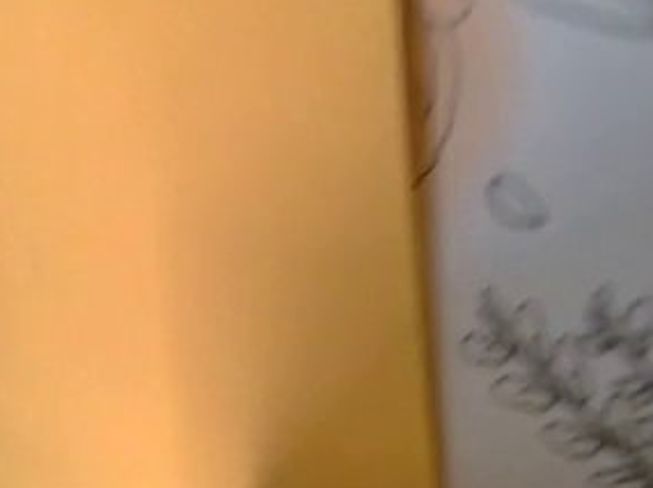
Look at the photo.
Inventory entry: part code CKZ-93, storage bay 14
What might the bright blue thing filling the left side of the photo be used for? The thing filling the left side isn't blue but yellow-orange, and its use isn't clear from the photo.
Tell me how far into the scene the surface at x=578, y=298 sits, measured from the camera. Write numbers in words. Six centimetres.
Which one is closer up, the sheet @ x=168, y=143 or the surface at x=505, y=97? The surface at x=505, y=97.
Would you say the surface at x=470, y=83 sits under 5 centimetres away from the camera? No.
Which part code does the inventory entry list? CKZ-93
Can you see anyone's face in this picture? No, no face is visible.
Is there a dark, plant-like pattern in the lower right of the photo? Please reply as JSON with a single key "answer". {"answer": "yes"}
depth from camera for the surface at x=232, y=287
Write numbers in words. Eight centimetres.
